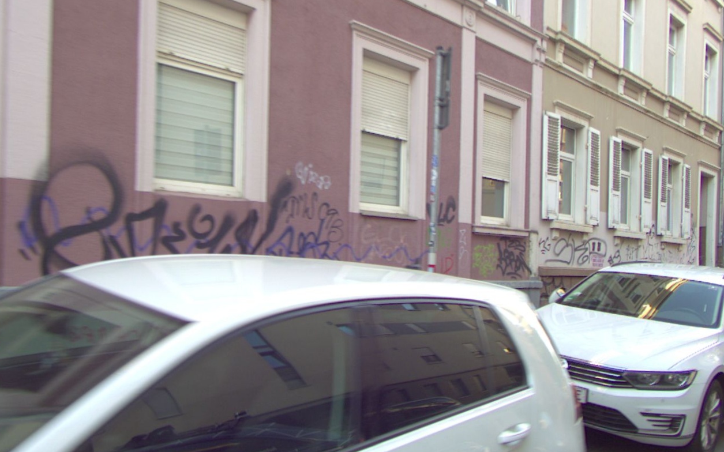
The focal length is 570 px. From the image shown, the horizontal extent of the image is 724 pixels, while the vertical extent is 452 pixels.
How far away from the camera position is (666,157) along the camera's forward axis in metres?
14.1

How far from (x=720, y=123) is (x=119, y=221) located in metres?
17.3

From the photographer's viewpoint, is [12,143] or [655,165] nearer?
[12,143]

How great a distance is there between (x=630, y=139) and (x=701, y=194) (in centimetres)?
458

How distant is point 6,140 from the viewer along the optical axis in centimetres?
439

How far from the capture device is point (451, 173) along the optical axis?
27.6 feet

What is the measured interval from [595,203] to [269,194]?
7754 millimetres

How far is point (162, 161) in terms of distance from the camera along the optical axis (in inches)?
220

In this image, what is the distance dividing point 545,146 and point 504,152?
3.24ft

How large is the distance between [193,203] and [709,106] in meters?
16.7

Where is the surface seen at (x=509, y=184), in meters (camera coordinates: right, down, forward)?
(2.48, -0.67, 10.00)

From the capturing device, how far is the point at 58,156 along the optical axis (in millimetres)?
4628

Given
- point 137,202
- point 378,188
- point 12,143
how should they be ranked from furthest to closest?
point 378,188, point 137,202, point 12,143

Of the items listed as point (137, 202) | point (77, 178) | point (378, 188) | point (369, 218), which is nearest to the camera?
point (77, 178)

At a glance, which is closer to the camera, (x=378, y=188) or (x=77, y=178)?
(x=77, y=178)

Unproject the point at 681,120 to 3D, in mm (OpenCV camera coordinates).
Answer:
(7765, -2455, 14866)

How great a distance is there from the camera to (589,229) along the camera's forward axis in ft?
37.9

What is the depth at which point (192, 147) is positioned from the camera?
5.82 m

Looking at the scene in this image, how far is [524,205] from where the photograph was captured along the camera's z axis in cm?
992

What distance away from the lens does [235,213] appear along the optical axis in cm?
586

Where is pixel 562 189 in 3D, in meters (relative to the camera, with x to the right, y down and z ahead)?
(3.59, -0.61, 10.70)

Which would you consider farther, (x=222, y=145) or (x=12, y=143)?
(x=222, y=145)

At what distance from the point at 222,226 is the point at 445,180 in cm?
368
